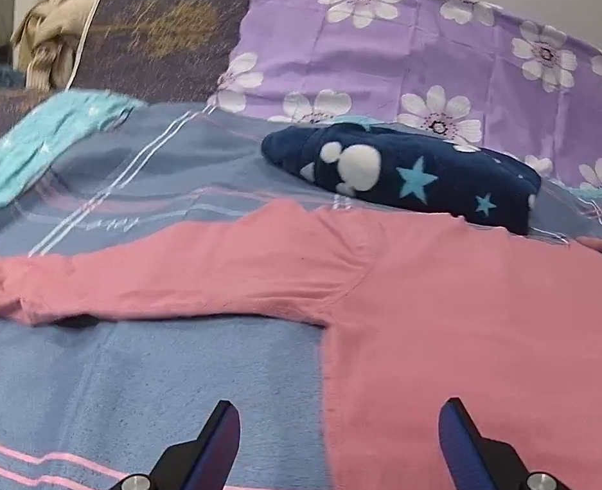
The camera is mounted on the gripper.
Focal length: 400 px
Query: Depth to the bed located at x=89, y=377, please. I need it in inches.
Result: Roughly 8.5 in from the viewpoint.
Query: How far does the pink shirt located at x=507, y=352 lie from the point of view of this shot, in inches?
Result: It's 9.8 in away.
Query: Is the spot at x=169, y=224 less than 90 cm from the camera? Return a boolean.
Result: true
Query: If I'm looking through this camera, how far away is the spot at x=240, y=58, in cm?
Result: I'd estimate 103.4 cm.
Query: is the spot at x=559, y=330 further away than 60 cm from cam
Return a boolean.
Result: false
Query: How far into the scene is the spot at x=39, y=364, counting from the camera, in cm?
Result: Roughly 22.8 cm.
